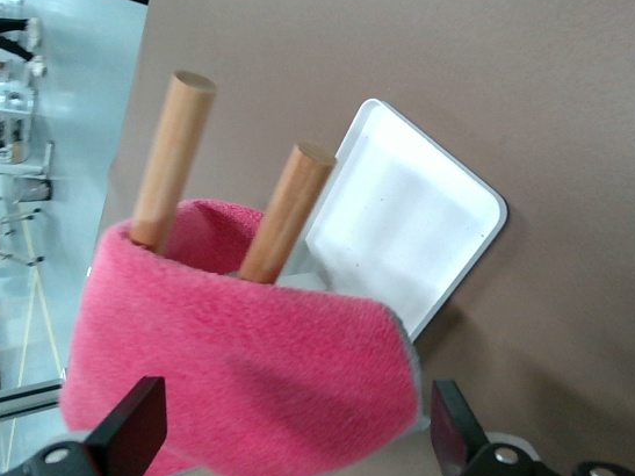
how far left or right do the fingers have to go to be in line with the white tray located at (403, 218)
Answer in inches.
My estimate is 1.9 in right.
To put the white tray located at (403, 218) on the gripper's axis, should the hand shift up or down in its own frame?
Go up.
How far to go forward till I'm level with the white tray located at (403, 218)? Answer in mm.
Around 75 mm forward.
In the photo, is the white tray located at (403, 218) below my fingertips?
No.
